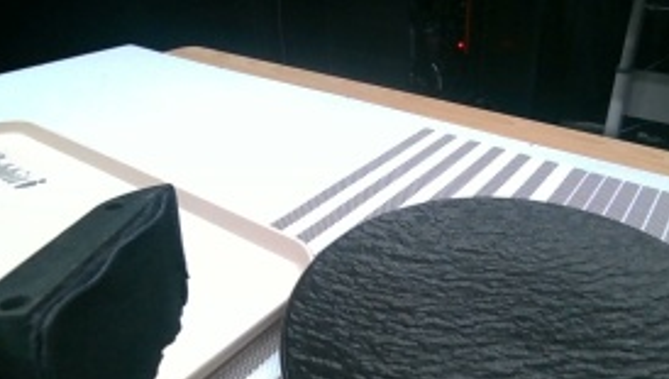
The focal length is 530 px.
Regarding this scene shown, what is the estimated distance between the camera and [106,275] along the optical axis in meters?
0.07

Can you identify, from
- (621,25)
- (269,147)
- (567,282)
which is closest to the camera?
(567,282)

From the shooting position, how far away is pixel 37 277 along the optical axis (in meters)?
0.07

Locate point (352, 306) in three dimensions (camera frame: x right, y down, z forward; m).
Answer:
(0.009, 0.055, 0.253)

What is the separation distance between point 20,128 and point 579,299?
47.2cm

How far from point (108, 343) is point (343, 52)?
5.729 feet

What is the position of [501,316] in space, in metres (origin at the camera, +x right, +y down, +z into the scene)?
(0.080, 0.061, 0.250)

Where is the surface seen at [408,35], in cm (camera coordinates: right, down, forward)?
(23.4, -48.1, 163.3)

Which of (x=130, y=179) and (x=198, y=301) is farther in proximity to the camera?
(x=130, y=179)

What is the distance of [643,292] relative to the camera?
0.25m

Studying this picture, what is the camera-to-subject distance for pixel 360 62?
1.74m

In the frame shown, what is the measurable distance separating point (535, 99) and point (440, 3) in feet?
1.56

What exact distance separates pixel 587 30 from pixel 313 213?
1.60 meters

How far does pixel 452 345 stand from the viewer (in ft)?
0.77

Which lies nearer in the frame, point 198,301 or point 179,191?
point 198,301

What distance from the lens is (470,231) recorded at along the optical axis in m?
0.30

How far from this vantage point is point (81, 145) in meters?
0.43

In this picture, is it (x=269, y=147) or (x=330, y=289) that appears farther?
(x=269, y=147)

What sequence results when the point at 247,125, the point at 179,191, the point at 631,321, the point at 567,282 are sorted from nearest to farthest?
the point at 631,321 → the point at 567,282 → the point at 179,191 → the point at 247,125

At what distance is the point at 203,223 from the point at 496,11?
1.69 m

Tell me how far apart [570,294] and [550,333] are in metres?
0.03

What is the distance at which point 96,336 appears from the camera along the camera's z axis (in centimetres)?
6.8

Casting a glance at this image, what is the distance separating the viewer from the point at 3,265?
1.044 ft
